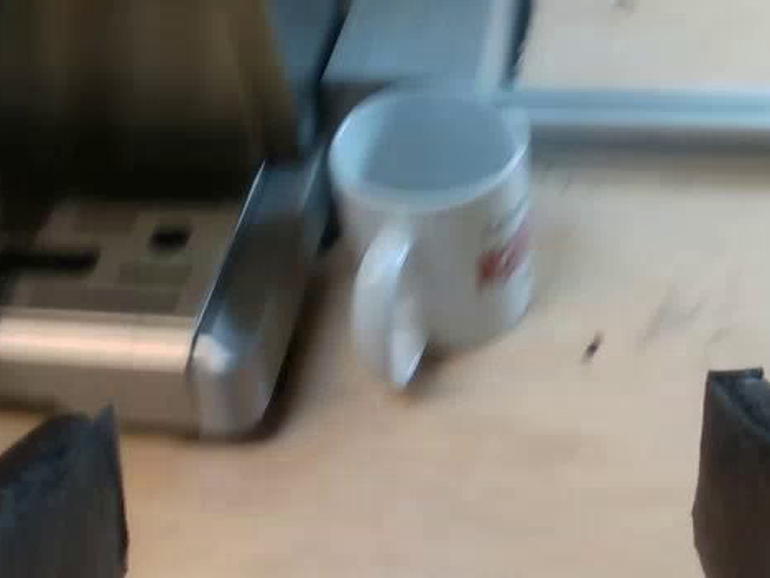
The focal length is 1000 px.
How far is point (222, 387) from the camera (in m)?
0.395
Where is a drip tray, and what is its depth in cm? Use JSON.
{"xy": [152, 310], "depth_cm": 41.0}
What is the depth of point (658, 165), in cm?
52.3
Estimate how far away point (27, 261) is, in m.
0.444
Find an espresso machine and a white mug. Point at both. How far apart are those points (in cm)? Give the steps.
Espresso machine: at (94, 13), depth ~ 44.8 cm
White mug: at (430, 167), depth ~ 45.3 cm
Gap in the image plane ~ 16.3 cm
Depth gap = 45.3 - 44.8 = 0.5 cm
Total distance = sqrt(gap in the image plane**2 + depth gap**2) = sqrt(16.3**2 + 0.5**2) = 16.3 cm
